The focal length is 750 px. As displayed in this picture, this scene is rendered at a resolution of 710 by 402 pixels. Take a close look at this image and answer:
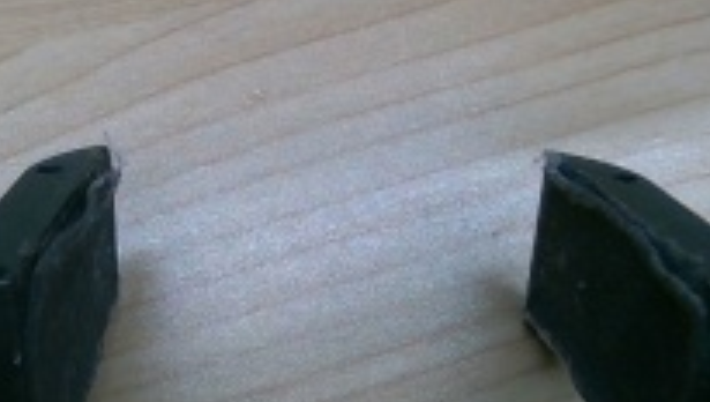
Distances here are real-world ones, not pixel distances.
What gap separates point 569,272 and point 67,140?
0.076 m

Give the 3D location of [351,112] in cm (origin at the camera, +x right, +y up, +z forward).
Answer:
(-0.1, 1.5, 12.4)

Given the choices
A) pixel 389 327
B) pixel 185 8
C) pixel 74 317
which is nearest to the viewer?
pixel 74 317

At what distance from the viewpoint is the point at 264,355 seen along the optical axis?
0.104 metres

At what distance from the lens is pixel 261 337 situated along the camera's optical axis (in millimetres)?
105

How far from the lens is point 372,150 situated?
12.1 cm

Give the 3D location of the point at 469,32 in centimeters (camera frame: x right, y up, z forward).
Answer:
(2.0, 3.0, 13.5)

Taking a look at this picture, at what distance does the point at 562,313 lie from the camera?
0.093 m

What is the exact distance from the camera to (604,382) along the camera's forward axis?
0.086 meters

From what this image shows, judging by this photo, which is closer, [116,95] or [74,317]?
[74,317]

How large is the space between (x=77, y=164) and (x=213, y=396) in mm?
38

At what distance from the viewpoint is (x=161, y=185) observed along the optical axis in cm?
11.4

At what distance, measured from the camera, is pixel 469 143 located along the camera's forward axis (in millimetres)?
124

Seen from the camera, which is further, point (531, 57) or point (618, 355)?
point (531, 57)

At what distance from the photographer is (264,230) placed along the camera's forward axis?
0.113m

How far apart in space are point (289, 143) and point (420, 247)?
2.6 centimetres

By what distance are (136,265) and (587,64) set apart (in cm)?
8.3

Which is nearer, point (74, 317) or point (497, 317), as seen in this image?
point (74, 317)

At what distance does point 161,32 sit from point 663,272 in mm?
88

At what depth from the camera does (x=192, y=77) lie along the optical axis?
0.123 m

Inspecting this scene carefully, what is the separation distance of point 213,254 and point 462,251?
0.121ft

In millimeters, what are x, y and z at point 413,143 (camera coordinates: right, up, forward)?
(9, 9, 123)

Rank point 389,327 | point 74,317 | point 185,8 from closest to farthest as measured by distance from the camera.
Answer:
point 74,317, point 389,327, point 185,8
